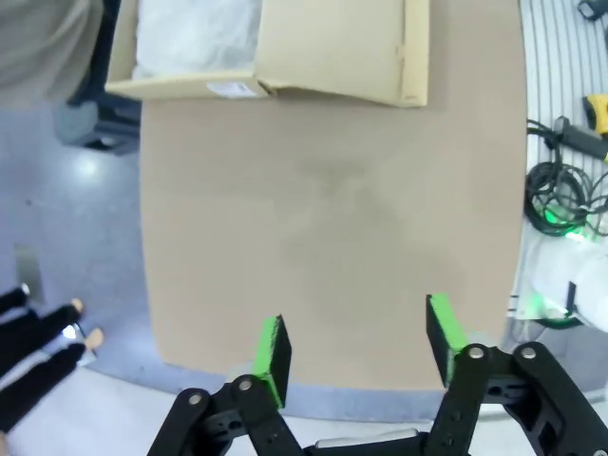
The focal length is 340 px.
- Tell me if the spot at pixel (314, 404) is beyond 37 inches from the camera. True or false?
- true
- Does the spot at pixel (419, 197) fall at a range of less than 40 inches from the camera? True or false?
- true
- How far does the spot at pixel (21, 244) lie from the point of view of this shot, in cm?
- approx. 172.0 centimeters
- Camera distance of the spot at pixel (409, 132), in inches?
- approx. 17.9 inches
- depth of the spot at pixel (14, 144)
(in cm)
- approx. 159.8 centimeters
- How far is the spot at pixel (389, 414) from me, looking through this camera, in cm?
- approx. 155.4 centimeters
